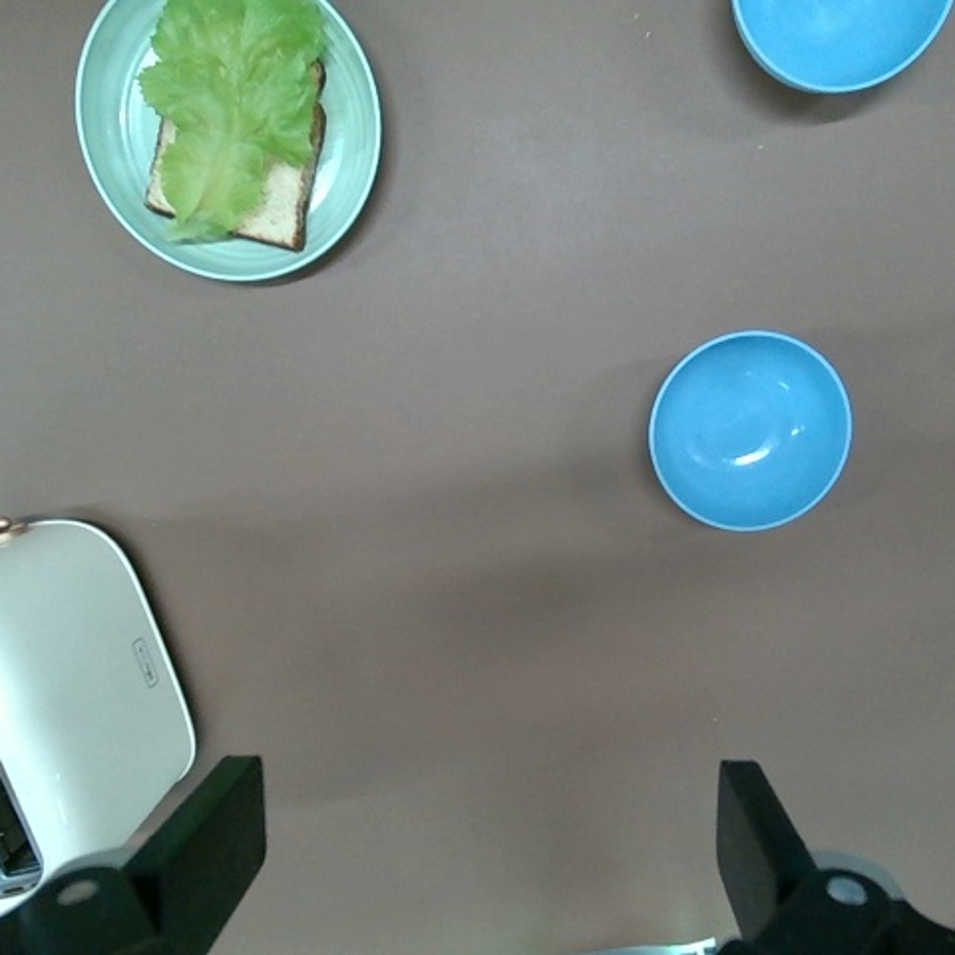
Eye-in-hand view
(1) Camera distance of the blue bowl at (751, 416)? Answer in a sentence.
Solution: It's about 55 centimetres away.
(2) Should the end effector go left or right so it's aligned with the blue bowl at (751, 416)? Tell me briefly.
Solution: The blue bowl at (751, 416)? right.
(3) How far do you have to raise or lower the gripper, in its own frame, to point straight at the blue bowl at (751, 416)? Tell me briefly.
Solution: About 8 centimetres up.
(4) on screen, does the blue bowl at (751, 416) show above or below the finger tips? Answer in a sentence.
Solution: In the photo, the blue bowl at (751, 416) is above the finger tips.
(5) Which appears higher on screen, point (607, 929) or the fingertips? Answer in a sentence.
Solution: In the photo, the fingertips appear higher than point (607, 929).
